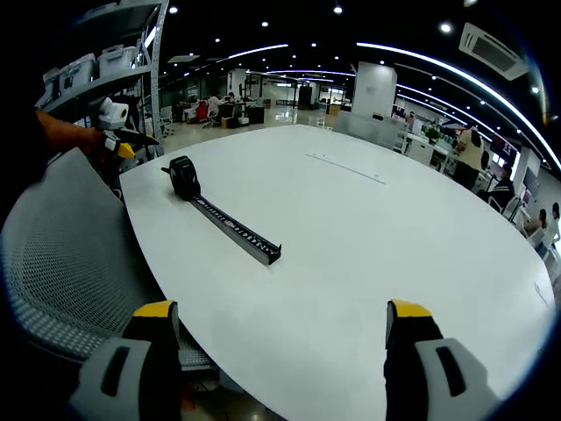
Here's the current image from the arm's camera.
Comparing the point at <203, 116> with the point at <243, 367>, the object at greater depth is the point at <203, 116>.
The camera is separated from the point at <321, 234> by 30.9 centimeters.
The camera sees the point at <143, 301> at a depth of 17.5 centimeters.
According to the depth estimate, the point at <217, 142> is 72.3 centimeters from the camera.
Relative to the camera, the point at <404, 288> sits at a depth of 22.1 centimeters.
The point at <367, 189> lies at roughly 45.7 centimeters from the camera.
